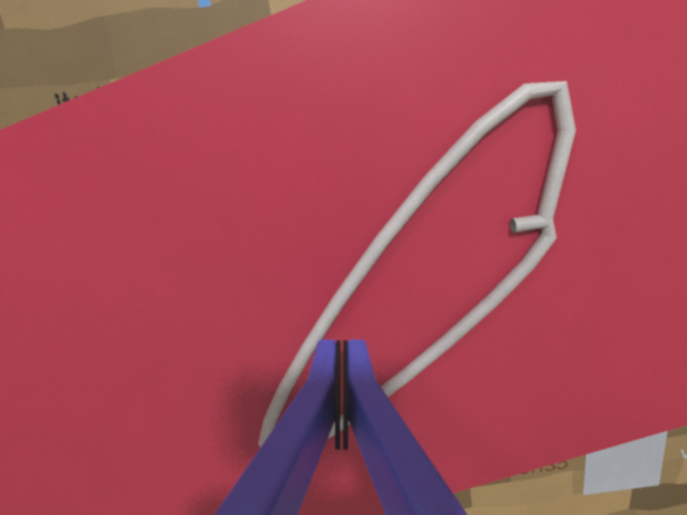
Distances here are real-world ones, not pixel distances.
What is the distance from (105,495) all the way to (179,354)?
93 mm

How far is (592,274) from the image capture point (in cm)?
15.8

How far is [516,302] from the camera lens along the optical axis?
0.161 m

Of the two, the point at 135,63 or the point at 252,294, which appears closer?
the point at 135,63

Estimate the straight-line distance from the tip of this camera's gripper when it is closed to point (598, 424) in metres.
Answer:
0.136

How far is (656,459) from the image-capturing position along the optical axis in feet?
0.629

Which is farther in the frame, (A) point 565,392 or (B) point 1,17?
(A) point 565,392

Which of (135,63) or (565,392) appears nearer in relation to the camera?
(135,63)

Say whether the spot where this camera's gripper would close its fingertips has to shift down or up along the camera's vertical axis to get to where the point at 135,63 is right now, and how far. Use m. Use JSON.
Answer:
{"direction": "up", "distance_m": 0.104}

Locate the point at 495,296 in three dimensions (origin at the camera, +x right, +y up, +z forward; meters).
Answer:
(0.061, -0.016, 0.155)

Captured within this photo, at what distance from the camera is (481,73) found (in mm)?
133

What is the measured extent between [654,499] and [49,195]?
1.038 ft

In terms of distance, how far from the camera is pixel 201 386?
0.171m

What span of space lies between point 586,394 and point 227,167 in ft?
0.614

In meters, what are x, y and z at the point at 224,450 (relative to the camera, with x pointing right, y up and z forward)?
(-0.057, -0.092, 0.182)

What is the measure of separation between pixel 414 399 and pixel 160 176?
0.143 m

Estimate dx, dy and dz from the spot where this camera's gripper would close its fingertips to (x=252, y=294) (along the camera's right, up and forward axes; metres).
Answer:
(-0.037, 0.024, 0.014)

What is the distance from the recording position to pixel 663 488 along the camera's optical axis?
19.8cm

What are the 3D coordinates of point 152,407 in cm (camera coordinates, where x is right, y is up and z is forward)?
(-8.7, -6.8, 17.3)

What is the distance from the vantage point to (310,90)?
13.3 cm

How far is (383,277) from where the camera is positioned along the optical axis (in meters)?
0.156

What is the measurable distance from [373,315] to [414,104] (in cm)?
8.4

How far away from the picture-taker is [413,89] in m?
0.134

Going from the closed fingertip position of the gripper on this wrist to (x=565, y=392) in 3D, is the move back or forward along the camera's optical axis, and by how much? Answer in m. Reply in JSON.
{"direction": "forward", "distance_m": 0.034}

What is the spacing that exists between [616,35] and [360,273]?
0.120 meters
